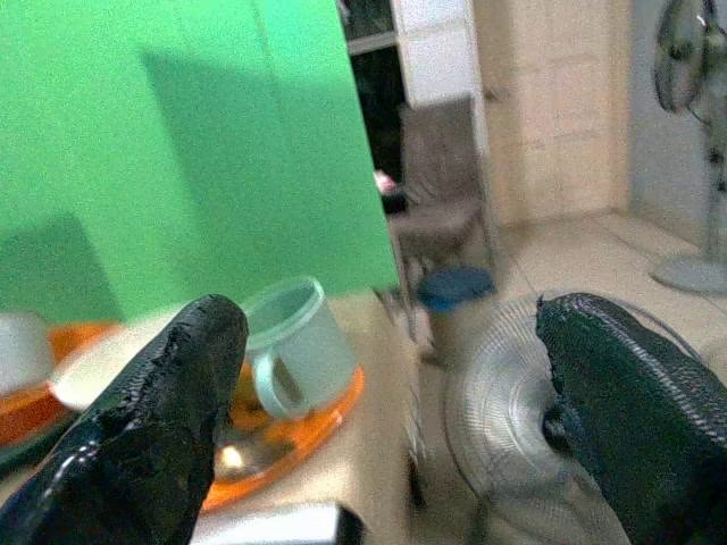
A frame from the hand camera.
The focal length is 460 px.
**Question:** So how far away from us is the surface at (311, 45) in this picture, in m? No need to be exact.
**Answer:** 0.49 m

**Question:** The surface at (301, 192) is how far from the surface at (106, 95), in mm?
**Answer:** 251 mm

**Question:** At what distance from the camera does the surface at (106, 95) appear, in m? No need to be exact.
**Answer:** 0.53 m

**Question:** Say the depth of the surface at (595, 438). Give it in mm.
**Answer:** 81 mm

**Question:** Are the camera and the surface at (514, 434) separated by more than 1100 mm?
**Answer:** no

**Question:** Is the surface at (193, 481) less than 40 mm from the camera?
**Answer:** no

